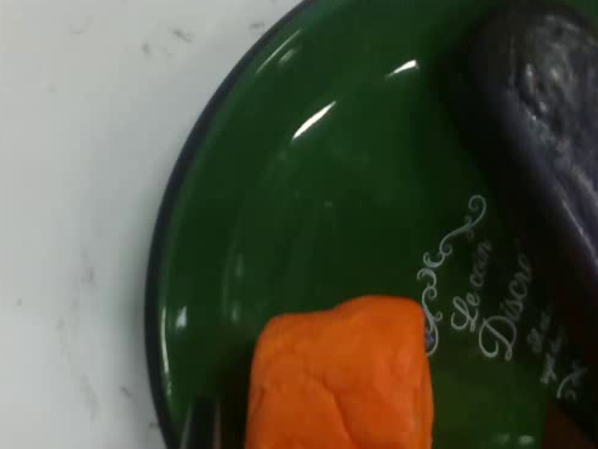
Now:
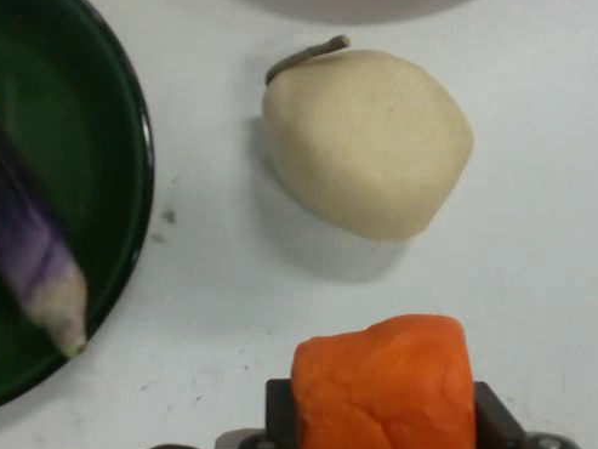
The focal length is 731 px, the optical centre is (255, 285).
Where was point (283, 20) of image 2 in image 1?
out of view
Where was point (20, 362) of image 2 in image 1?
out of view
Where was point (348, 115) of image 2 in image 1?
out of view
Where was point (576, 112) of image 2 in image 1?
out of view
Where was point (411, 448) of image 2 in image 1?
moved
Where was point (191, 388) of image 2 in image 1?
out of view
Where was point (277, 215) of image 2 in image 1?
out of view
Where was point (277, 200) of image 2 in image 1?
out of view
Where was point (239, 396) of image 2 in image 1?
out of view
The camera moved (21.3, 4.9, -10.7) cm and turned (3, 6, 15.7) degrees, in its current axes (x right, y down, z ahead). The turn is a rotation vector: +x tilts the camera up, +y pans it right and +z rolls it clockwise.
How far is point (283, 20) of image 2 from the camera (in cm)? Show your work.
In image 1: out of view, so can't triangulate
Depth by eye ~ 35.1 cm
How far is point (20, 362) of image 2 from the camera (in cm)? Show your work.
In image 1: out of view, so can't triangulate
Depth by eye ~ 33.2 cm
